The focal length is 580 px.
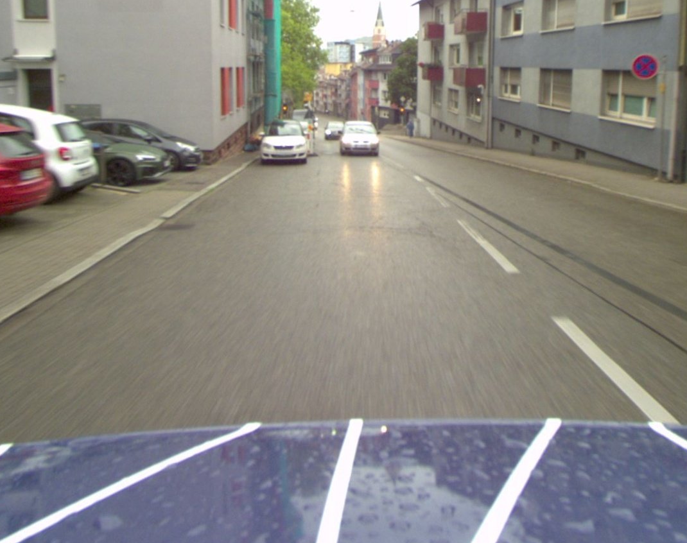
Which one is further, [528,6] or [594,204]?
[528,6]

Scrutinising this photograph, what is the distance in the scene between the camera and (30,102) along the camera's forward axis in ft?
61.0

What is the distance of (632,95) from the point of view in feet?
50.1

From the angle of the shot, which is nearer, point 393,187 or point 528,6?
point 393,187

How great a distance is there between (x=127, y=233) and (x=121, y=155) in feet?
17.5

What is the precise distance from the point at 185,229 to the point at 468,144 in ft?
79.6

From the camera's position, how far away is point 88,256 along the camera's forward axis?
7438mm

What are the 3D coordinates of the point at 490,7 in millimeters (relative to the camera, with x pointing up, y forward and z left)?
(12517, 25825, -7148)

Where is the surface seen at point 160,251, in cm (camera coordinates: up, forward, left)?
(31, 798, 241)

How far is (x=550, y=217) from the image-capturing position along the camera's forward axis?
9.60 meters

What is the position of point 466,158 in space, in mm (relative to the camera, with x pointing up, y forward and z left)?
(4601, 23366, -5068)

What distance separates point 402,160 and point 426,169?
3.61 metres

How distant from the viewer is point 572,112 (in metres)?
18.7

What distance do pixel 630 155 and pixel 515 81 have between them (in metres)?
10.3

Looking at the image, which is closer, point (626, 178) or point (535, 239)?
point (535, 239)

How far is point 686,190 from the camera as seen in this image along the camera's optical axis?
12827 mm

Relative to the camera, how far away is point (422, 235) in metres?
8.35

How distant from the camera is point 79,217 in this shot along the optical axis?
10002 mm

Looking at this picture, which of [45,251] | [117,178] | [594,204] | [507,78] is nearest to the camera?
[45,251]

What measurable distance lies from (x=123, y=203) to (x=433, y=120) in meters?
33.8

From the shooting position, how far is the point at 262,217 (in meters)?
10.3

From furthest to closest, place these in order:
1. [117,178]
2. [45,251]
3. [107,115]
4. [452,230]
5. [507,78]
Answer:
[507,78] > [107,115] > [117,178] > [452,230] > [45,251]

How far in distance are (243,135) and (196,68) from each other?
28.6 ft
